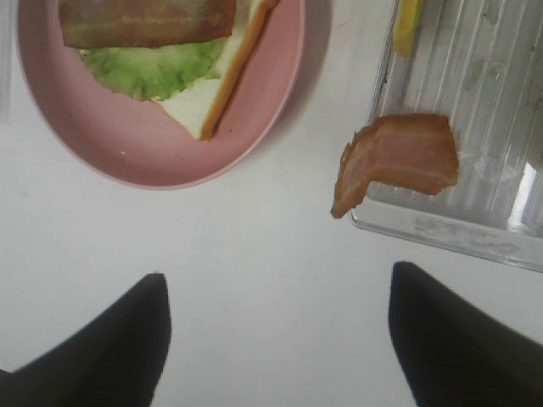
Which side of the bacon strip near [93, 23] would I tap, right or left as seen in the image, to move it farther from the bread slice near [197, 106]?
Answer:
Right
If someone pokes the right side of the bacon strip near [93, 23] from the camera's perspective, does it slide closer or farther with respect to the bread slice near [197, 106]?
Answer:
Farther
Rotate this image 180 degrees: would the bread slice near [197, 106] then appear lower than the bacon strip near [93, 23]?
Answer:
No
